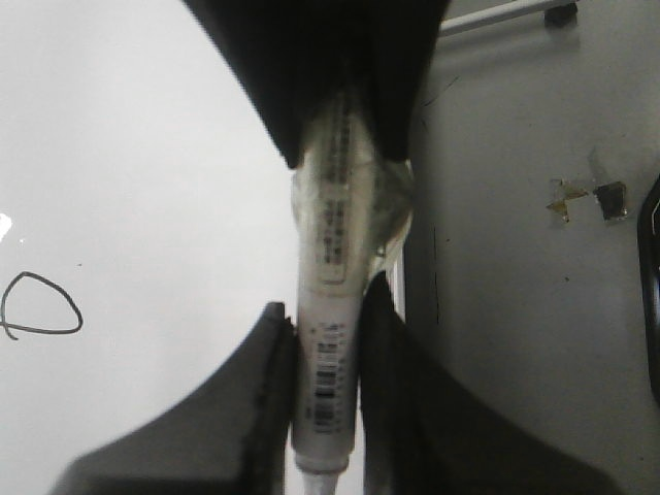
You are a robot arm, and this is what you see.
The range from the camera to the spot at pixel <596, 277> is 0.955 metres.
The distance of the spot at pixel <383, 449> from the spot at pixel <206, 23> is about 0.077 metres.
The spot at pixel <596, 259> is at a depth of 0.961 metres.
